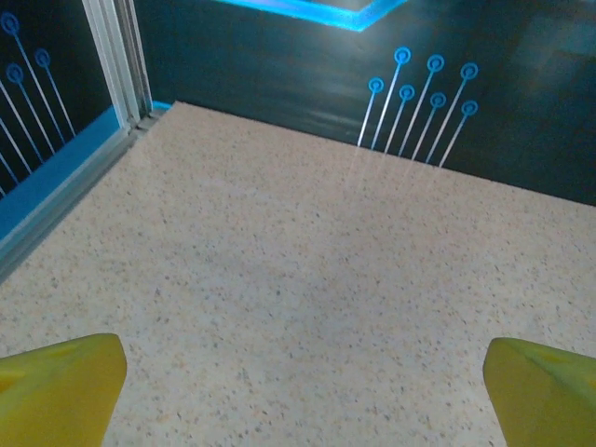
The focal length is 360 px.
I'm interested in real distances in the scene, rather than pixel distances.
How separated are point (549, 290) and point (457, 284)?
0.098 metres

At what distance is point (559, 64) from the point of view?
364 mm

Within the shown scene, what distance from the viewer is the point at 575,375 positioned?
0.069 metres

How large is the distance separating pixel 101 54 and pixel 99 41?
0.015 metres

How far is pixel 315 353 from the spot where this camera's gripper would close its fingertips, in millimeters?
211

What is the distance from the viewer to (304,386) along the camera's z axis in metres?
0.274

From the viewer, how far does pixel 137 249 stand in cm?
33.7

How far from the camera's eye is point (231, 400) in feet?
0.857

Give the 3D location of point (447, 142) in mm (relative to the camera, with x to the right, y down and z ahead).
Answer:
(187, -100, 453)

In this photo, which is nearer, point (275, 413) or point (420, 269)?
point (275, 413)

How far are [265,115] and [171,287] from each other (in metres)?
0.274

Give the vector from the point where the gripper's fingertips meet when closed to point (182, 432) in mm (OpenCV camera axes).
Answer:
(-80, 109, 152)

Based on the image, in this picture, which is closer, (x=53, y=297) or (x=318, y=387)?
(x=318, y=387)

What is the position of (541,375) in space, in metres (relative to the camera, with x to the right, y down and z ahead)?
(0.049, 0.031, 0.072)

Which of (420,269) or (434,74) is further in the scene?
(434,74)

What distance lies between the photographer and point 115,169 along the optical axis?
1.325ft

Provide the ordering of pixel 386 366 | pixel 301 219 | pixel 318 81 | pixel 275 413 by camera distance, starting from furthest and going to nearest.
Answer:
pixel 318 81, pixel 301 219, pixel 386 366, pixel 275 413

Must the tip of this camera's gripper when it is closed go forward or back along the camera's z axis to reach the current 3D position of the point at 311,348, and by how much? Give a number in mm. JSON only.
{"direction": "forward", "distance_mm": 200}

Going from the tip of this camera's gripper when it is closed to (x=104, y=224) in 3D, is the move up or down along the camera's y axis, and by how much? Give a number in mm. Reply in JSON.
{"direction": "up", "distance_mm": 32}

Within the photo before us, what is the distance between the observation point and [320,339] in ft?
0.983

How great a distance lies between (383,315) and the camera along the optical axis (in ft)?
1.055

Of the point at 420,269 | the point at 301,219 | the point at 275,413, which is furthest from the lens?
the point at 301,219

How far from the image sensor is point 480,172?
1.542ft

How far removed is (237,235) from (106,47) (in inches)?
11.27

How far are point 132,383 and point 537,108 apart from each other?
477mm

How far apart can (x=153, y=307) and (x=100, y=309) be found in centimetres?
4.2

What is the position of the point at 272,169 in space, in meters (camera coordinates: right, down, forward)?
(-0.031, -0.063, 0.433)
